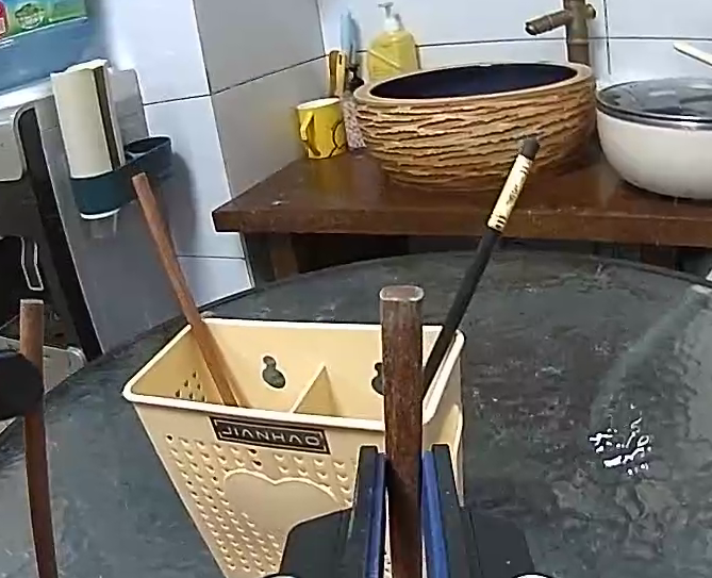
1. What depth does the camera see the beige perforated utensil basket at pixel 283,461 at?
Approximately 263 mm
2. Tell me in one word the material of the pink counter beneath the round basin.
The counter is actually brown, and its material looks like wood.
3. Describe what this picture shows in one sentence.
A gripper holds a brown wooden stick in front of a beige perforated utensil holder on a dark round table, with a wooden counter carrying a textured basin behind it.
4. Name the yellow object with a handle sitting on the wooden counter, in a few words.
A yellow mug
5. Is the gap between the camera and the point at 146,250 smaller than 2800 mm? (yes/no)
Yes
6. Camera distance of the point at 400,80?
Approximately 1119 mm
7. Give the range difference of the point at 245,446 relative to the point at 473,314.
Approximately -355 mm
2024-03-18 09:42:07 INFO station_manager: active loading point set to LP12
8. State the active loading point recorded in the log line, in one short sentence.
The active loading point is LP12.
